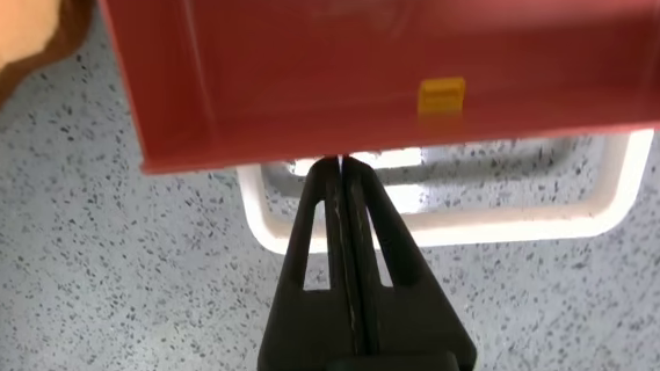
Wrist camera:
### What depth does the camera see point (580, 242) at?
Approx. 19.7 cm.

### What depth does the camera see point (643, 43) at?
Approx. 16.0 cm.

### What depth does the camera see point (116, 14) at?
Approx. 10.6 cm.

### What depth does the camera see point (197, 285) at?
Approx. 20.8 cm.

### What depth does the camera see point (567, 137) at?
Approx. 17.7 cm.

### What depth does the camera see point (160, 317) at?
Approx. 21.7 cm.

